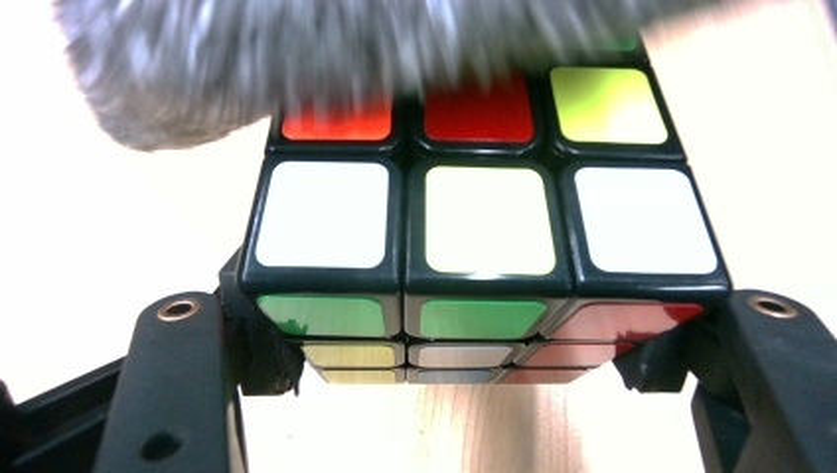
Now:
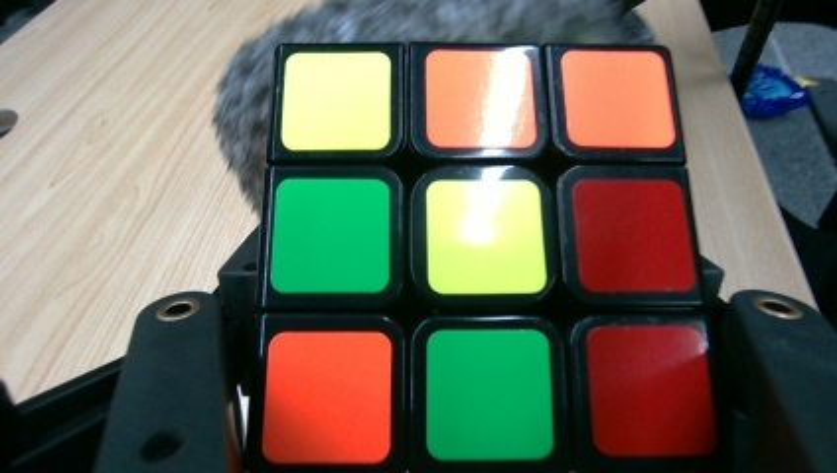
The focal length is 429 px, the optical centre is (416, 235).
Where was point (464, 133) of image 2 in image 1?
moved
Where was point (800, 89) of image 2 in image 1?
out of view
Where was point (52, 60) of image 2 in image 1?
out of view
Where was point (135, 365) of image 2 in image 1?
on the gripper
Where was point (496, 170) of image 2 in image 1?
moved
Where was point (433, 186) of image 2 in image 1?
moved
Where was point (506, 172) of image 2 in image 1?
moved
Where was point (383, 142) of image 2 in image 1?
moved
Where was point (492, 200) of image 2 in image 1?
moved
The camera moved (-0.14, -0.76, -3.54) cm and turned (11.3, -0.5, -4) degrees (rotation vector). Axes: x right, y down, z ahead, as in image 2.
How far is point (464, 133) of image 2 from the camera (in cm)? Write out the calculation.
Same point in image 1: it moved, so can't triangulate
Estimated depth ≈ 7.2 cm
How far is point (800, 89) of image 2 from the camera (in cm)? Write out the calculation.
Same point in image 1: out of view, so can't triangulate
Estimated depth ≈ 111.7 cm
